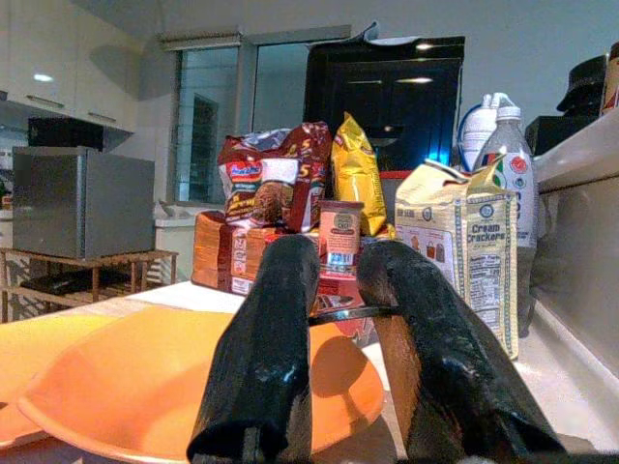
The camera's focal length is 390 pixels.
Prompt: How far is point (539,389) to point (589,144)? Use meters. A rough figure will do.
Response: 0.22 m

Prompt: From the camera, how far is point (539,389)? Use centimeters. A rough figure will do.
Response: 36 cm

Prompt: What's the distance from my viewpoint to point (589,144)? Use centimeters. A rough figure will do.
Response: 32 cm

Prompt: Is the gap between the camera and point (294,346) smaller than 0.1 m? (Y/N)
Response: Y

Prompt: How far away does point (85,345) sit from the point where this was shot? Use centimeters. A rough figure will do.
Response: 25 cm

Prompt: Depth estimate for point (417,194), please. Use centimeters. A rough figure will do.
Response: 50 cm

